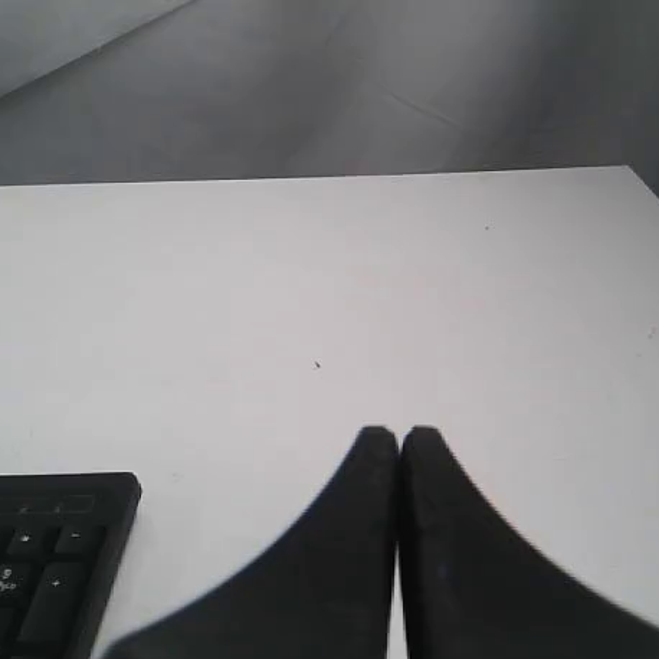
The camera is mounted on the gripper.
**Question:** Point the gripper at the keyboard at (17, 577): going by the camera picture, up or down?
**Answer:** Down.

**Question:** Distance of the keyboard at (17, 577) from the lens? Roughly is fine.
**Answer:** 10 inches.

**Question:** Should you shift left or right to be lined up with the keyboard at (17, 577)?
**Answer:** Left.

